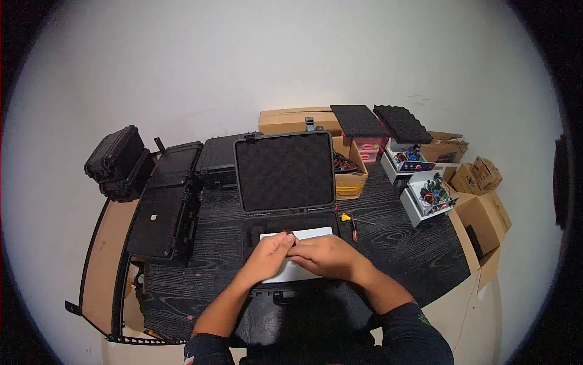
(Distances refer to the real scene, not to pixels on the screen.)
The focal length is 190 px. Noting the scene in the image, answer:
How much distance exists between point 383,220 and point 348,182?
19.6 centimetres

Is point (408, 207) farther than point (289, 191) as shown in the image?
Yes

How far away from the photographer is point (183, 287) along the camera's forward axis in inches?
18.63

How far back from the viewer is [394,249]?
1.674 ft

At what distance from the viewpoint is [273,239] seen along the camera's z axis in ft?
1.162

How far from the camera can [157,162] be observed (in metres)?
0.703

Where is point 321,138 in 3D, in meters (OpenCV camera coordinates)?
(0.106, -0.122, 0.505)

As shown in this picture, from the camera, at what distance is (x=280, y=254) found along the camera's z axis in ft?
1.099

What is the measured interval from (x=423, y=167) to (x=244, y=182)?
705 millimetres

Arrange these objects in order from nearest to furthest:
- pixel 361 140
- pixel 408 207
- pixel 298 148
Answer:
pixel 298 148 → pixel 408 207 → pixel 361 140

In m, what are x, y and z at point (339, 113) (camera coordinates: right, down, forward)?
(0.238, -0.296, 0.741)

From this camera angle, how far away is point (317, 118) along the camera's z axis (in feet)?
3.462

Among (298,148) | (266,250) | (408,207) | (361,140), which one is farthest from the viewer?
(361,140)

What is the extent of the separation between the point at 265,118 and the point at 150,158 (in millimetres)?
675

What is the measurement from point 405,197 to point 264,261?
0.577 metres

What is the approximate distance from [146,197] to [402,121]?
1.111 meters

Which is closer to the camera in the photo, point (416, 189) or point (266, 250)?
point (266, 250)

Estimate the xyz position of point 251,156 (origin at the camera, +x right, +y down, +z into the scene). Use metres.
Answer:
(-0.090, -0.072, 0.517)

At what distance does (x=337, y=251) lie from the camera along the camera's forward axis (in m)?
0.299

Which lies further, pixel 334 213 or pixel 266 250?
pixel 334 213

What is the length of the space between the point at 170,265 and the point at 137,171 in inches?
15.98

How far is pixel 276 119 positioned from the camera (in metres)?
1.020

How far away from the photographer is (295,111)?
107.7 cm
